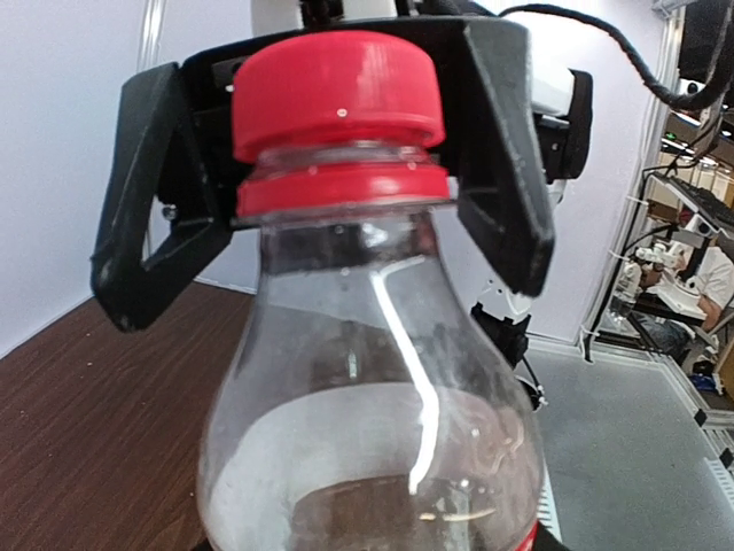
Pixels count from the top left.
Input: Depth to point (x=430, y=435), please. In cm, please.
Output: Approximately 5.3cm.
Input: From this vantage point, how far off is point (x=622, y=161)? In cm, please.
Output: Approximately 59.5cm.
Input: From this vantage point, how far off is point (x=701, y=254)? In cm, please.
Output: About 94.4cm from the camera.
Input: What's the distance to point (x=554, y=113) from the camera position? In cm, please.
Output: 33.0cm, roughly.
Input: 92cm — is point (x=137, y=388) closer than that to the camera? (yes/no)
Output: yes
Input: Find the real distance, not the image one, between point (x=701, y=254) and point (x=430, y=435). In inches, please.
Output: Straight line: 54.3in.
